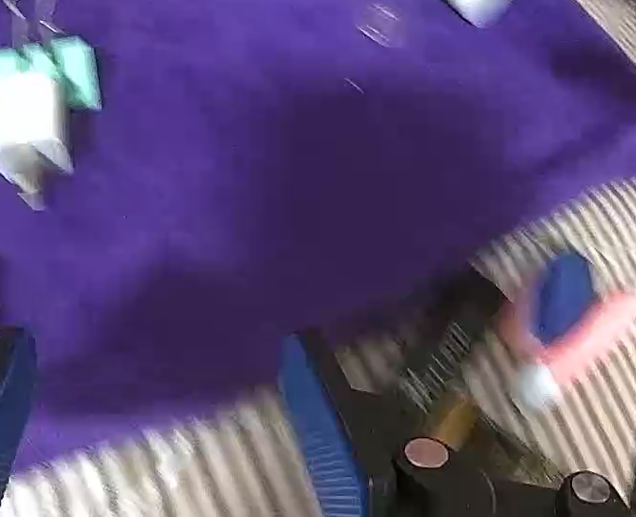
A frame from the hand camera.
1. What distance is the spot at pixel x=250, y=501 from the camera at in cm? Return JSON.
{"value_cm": 18.1}
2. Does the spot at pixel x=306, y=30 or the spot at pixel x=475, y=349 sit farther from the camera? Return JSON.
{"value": "spot at pixel x=306, y=30"}
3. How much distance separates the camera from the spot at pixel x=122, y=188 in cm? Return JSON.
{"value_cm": 20.8}
